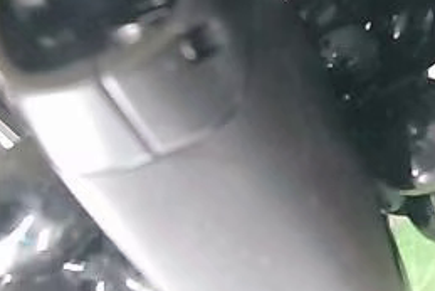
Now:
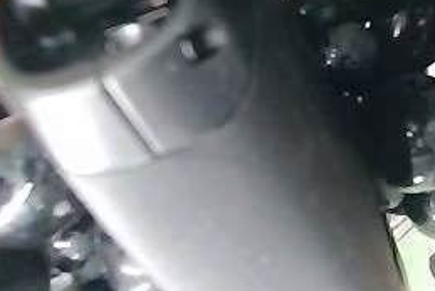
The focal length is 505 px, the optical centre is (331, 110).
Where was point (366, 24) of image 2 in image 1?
moved
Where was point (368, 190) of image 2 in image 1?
on the gripper
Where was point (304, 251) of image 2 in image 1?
moved
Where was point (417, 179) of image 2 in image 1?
moved
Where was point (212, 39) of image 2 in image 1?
moved
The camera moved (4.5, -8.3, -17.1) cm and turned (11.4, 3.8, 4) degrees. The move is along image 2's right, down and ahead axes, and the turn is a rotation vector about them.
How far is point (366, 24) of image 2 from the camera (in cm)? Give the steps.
In image 1: it moved, so can't triangulate
Estimated depth: about 9.8 cm
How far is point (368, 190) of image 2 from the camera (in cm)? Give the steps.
In image 1: it moves with the camera, so can't triangulate
Estimated depth: about 9.0 cm
